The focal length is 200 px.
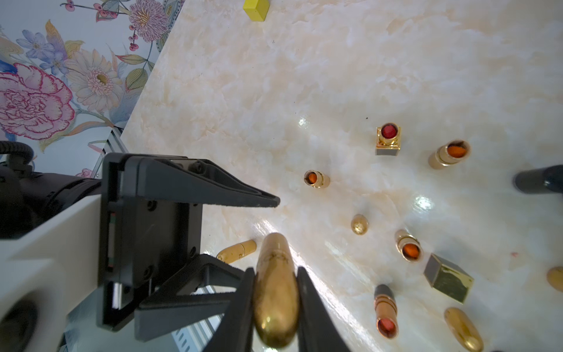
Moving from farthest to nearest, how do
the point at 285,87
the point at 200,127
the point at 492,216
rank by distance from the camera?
the point at 200,127 → the point at 285,87 → the point at 492,216

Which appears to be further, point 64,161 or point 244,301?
point 64,161

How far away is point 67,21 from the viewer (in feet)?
1.31

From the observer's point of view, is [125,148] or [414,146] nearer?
[414,146]

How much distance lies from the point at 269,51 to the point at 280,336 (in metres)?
0.36

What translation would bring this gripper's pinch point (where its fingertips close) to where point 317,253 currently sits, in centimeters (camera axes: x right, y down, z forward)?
(5.5, 5.3, 16.3)

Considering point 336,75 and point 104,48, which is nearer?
point 336,75

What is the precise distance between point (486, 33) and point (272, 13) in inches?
11.40

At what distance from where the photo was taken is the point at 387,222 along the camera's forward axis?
8.93 inches

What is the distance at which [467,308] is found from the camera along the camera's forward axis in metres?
0.19

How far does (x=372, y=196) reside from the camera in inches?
9.34

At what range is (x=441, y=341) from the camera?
0.19 meters

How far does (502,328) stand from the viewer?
17.7 cm

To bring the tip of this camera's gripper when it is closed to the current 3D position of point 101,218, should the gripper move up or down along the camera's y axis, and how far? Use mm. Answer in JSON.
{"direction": "up", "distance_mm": 25}

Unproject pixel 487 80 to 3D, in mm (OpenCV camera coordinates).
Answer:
(219, -84, 202)

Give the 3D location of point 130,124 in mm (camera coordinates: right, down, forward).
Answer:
(-378, -107, 516)

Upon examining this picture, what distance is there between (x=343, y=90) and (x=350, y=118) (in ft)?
0.13

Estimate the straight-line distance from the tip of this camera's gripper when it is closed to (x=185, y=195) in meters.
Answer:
0.06

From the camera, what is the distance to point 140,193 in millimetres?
102

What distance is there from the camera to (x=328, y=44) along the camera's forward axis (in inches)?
11.32

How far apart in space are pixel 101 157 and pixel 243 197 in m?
0.67

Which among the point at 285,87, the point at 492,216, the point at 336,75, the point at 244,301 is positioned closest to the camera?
the point at 244,301

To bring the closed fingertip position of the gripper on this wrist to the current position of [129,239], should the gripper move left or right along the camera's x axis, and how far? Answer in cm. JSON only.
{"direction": "left", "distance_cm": 7.8}

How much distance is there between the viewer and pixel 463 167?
202 millimetres

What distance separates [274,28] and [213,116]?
181 millimetres

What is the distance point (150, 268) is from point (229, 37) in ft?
1.30

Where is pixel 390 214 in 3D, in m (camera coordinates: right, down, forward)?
(0.133, 0.049, 0.226)
